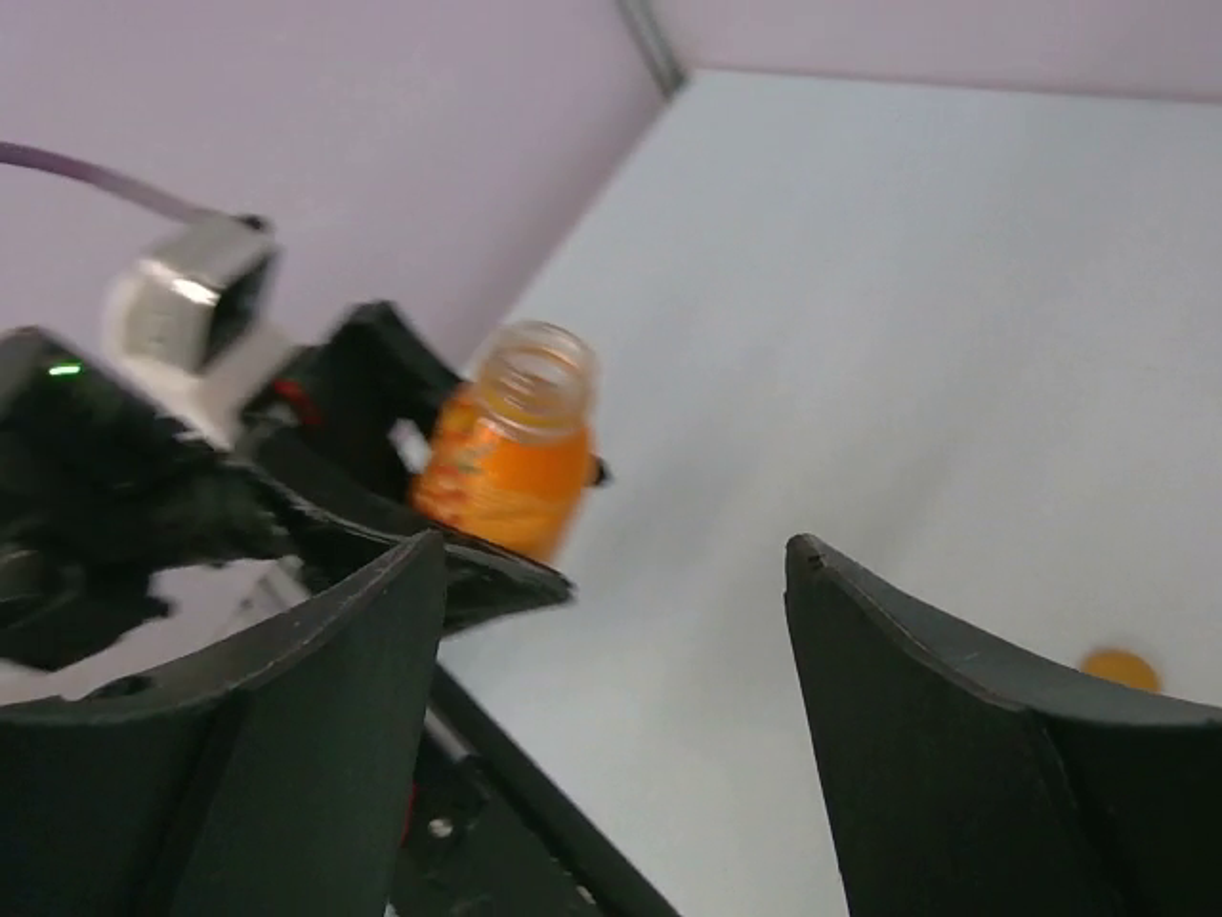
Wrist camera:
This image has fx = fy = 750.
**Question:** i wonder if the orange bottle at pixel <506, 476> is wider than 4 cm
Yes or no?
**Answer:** Yes

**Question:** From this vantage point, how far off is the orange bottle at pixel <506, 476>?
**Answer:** Estimated at 25.8 cm.

